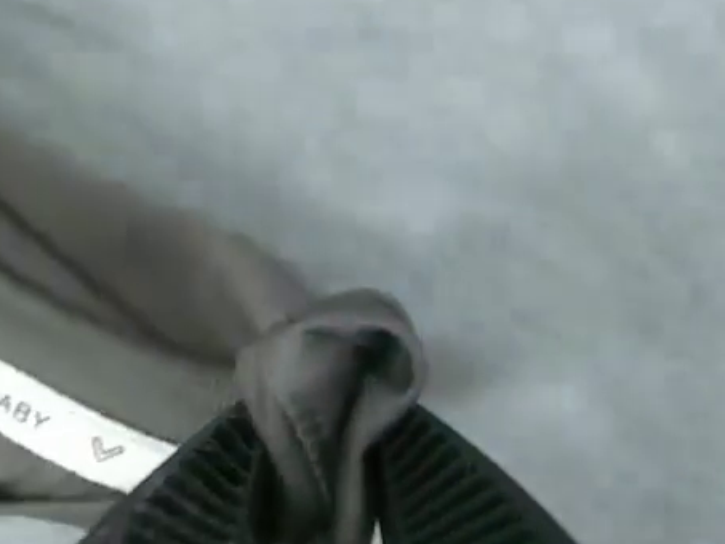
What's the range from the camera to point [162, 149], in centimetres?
about 14.8 cm
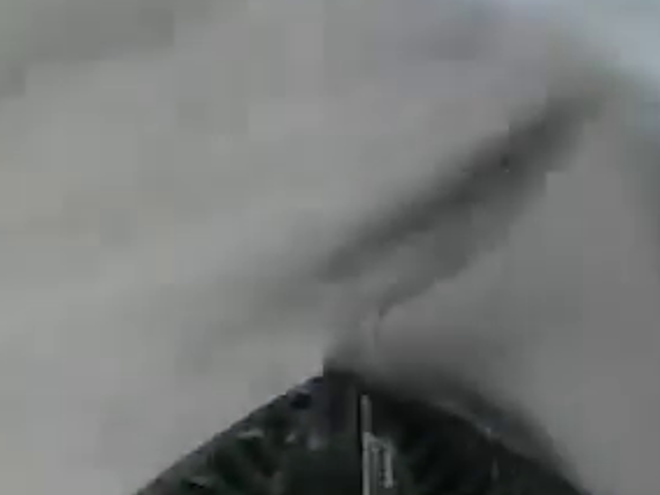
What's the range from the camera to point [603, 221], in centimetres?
about 12.7 cm
